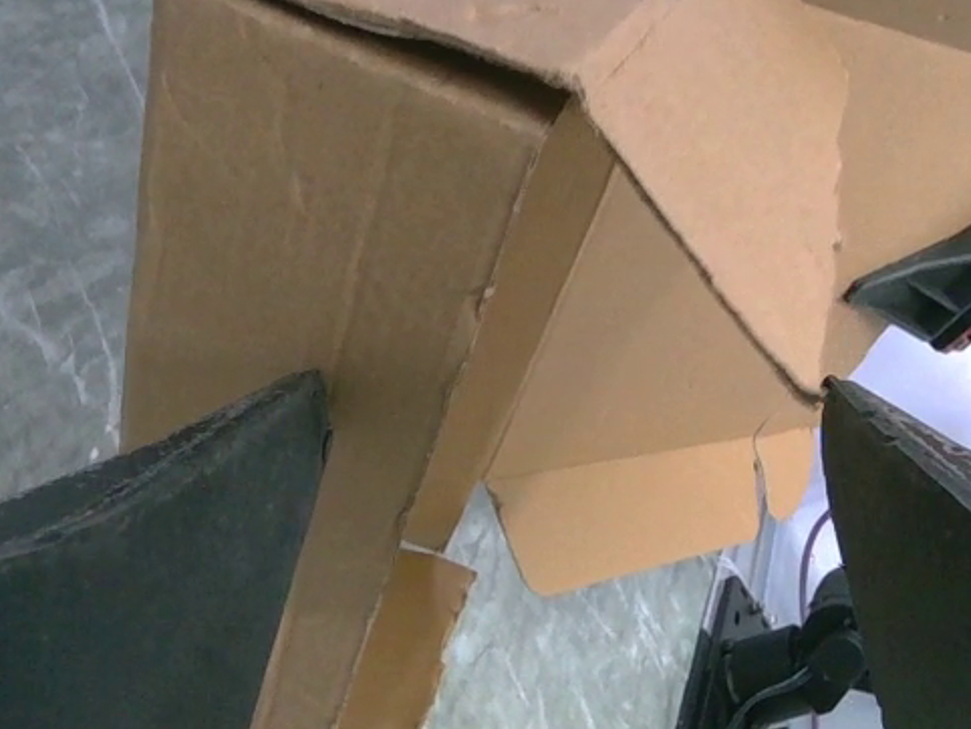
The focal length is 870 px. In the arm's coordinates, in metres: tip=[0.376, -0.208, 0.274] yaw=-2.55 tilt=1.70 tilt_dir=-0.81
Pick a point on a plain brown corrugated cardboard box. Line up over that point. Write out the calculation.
Plain brown corrugated cardboard box: pixel (498, 186)
Where the gripper would land: (570, 389)
Gap right in the image ≈ -0.037 m
Gap up in the image ≈ 0.003 m
Image right, in the arm's axes = (cos(yaw), sin(yaw)) = (cos(-2.55), sin(-2.55)) = (-0.830, -0.558)
Image up, in the arm's axes = (-sin(yaw), cos(yaw)) = (0.558, -0.830)
Move = gap right · image right + gap up · image up = -0.037 · (-0.830, -0.558) + 0.003 · (0.558, -0.830) = (0.032, 0.018) m
Goal = tip + move = (0.376, -0.208) + (0.032, 0.018) = (0.408, -0.190) m
Length of the move = √(0.032² + 0.018²) = 0.037 m
Lined up to begin with (within 0.02 m)? 0.037 ≥ 0.02, so no
